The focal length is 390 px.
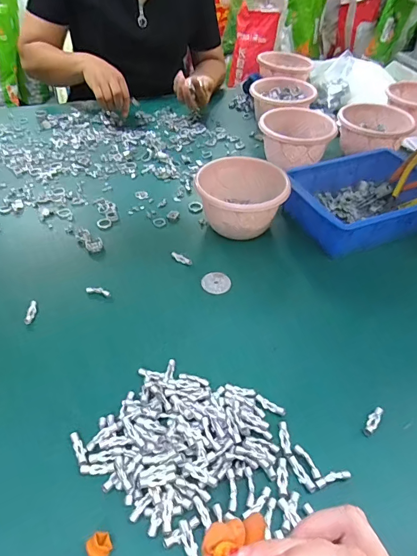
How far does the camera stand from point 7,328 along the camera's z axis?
1.697ft

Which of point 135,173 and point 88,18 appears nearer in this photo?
point 135,173

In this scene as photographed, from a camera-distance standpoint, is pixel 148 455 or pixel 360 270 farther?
pixel 360 270

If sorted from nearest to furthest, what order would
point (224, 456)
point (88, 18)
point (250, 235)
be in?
1. point (224, 456)
2. point (250, 235)
3. point (88, 18)

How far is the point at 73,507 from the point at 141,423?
94 millimetres

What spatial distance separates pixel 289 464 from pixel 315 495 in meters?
0.035

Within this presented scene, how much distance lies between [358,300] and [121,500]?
1.316ft

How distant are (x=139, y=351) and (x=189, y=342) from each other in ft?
0.209

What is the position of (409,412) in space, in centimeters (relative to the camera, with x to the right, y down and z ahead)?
(22.8, 15.3, 44.7)

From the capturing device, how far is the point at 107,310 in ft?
1.779

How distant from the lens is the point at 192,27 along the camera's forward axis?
1060 millimetres

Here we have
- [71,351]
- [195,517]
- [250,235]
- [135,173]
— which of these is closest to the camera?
[195,517]

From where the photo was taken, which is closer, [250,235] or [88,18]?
[250,235]

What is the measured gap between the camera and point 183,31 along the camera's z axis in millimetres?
1048

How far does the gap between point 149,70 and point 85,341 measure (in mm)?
830

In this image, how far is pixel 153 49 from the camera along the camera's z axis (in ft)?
3.365

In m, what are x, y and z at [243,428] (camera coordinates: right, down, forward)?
(0.037, 0.158, 0.413)

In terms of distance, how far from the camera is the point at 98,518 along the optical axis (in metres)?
0.358

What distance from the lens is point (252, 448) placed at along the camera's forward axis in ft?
1.310

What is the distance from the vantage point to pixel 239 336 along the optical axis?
530 mm

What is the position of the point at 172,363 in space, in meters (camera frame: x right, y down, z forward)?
(-0.043, 0.104, 0.476)

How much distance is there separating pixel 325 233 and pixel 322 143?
0.772ft

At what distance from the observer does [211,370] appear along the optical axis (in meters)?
0.481
